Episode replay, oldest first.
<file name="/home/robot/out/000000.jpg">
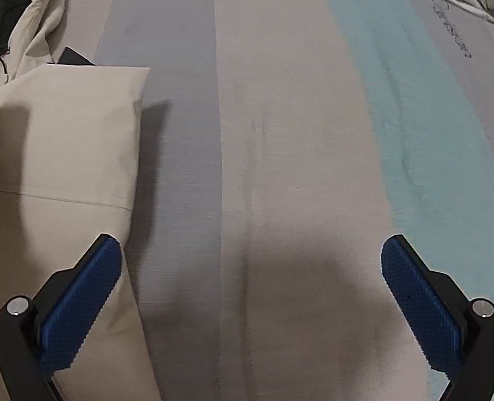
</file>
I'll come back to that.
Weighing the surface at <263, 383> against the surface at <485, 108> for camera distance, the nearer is the surface at <263, 383>.
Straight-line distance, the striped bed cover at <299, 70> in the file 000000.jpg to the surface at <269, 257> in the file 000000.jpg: 18.4 centimeters.
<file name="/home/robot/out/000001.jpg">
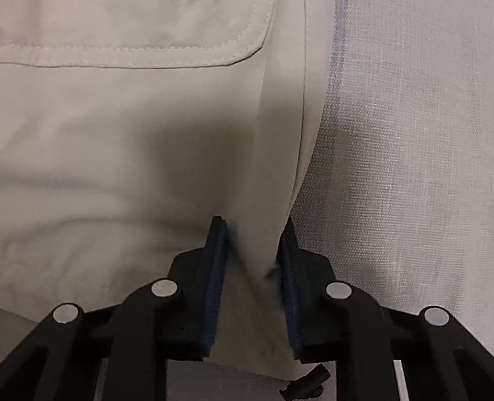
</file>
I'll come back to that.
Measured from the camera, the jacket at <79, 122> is 9.4 centimeters away.
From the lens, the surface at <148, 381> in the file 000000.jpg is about 17.5 centimeters away.
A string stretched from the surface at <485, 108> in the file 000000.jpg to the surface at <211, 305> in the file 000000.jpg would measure 34.6 centimeters.
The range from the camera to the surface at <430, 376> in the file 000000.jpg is 17.9 centimeters.
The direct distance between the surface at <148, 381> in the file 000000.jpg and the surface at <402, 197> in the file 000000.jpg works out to 23.1 centimeters.
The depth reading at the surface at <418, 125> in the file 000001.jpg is 11.4 centimeters.
